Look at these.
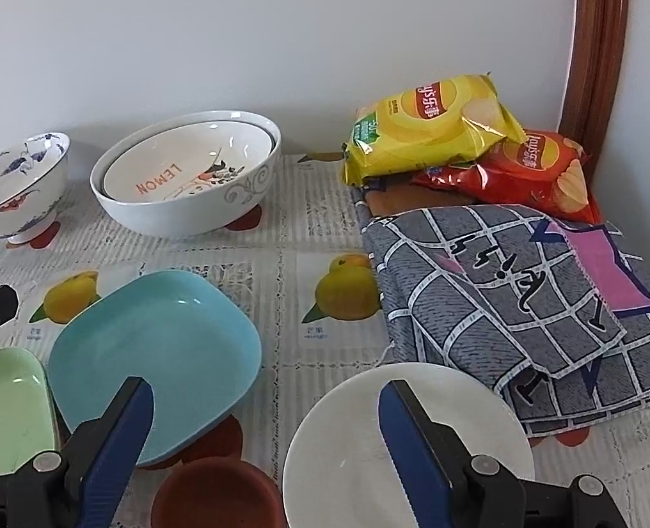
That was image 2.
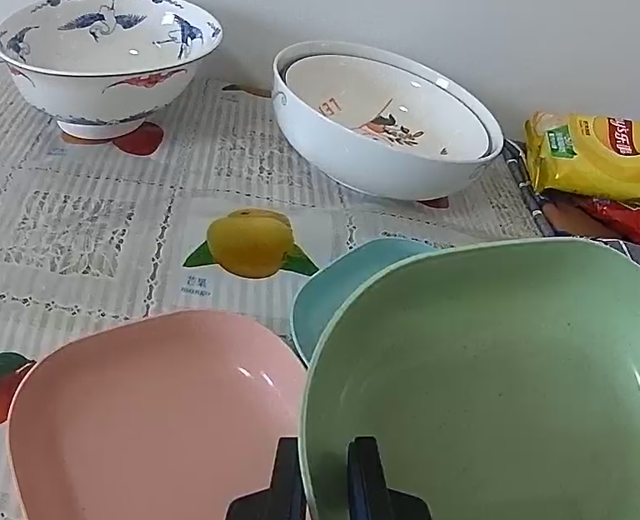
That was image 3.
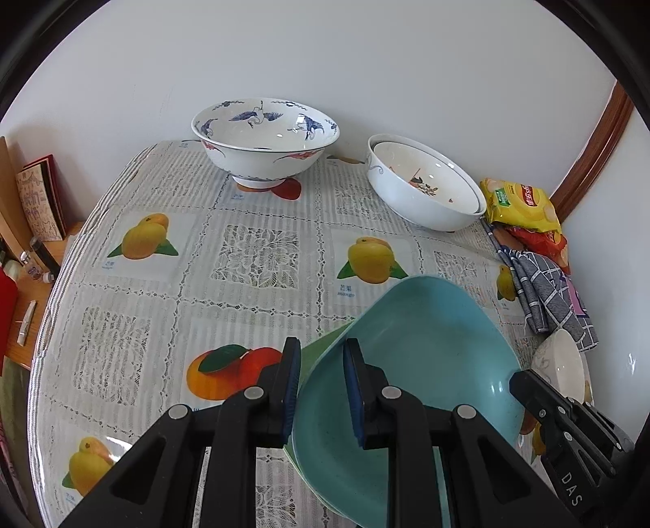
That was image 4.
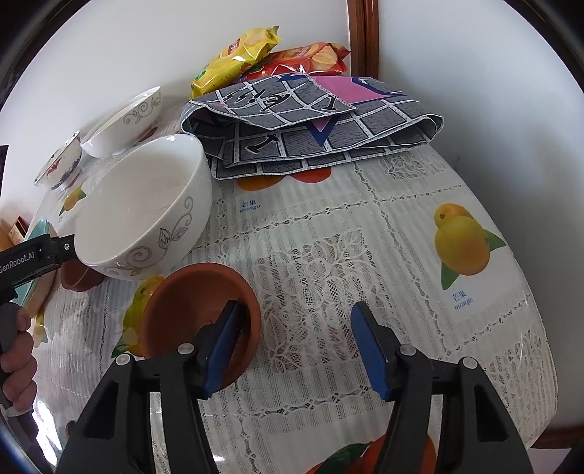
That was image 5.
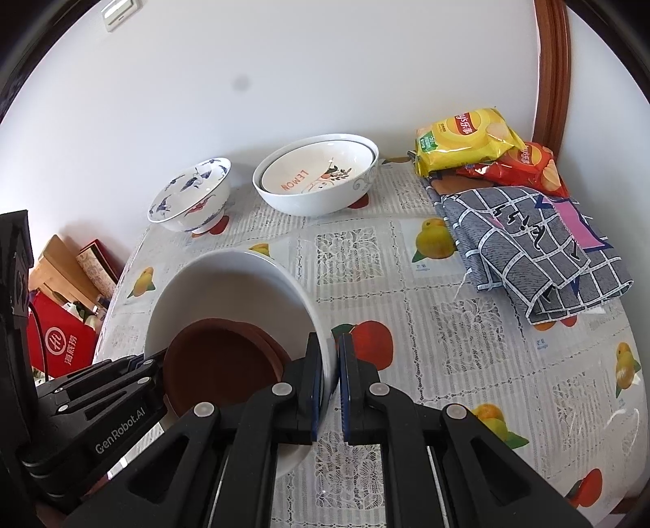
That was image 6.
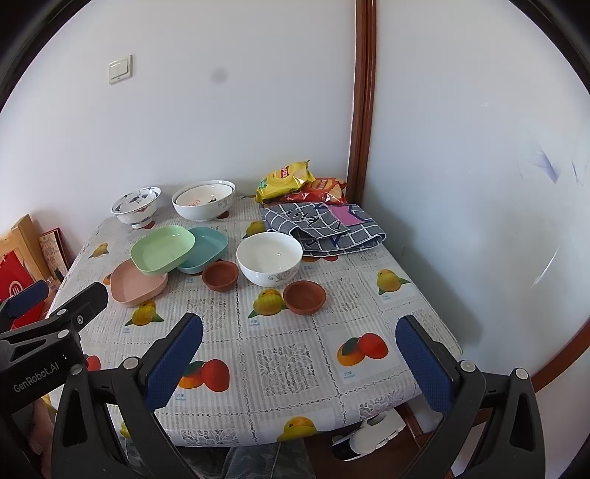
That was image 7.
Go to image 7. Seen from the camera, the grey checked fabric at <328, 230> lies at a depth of 21.0 inches.
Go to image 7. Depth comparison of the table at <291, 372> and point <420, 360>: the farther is the table at <291, 372>.
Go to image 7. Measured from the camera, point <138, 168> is 23.5 inches away.
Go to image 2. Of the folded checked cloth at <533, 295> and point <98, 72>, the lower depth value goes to the folded checked cloth at <533, 295>.
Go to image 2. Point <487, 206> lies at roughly 12.8 inches from the camera.
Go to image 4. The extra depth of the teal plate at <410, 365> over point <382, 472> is 1.3 inches.
